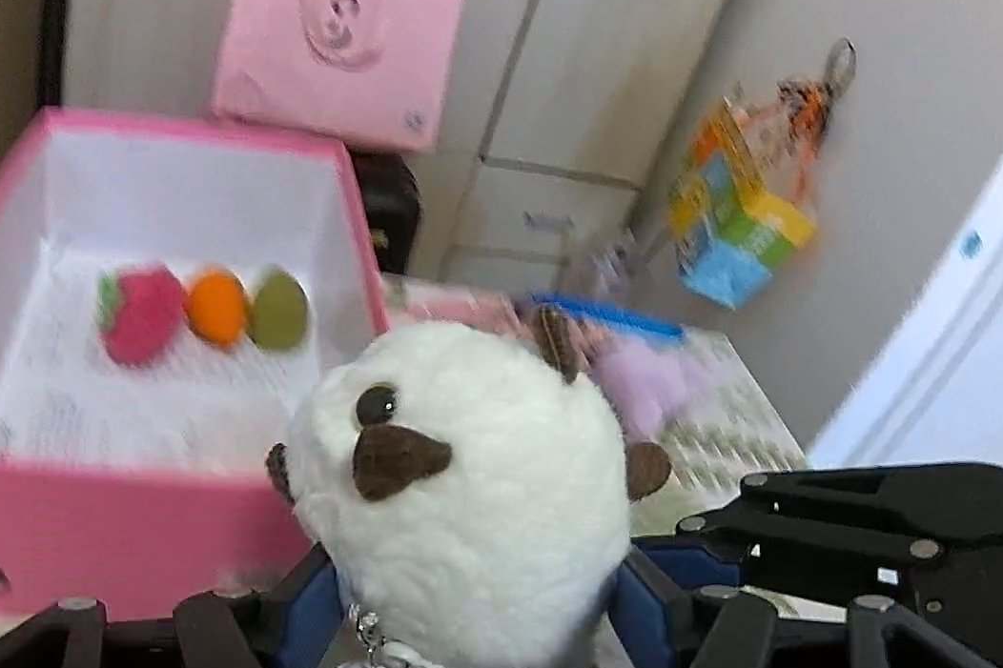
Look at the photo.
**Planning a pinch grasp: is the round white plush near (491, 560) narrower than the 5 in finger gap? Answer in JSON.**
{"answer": true}

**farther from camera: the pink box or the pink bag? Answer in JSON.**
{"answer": "pink bag"}

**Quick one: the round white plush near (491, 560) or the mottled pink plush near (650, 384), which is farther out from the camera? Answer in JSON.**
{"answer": "mottled pink plush"}

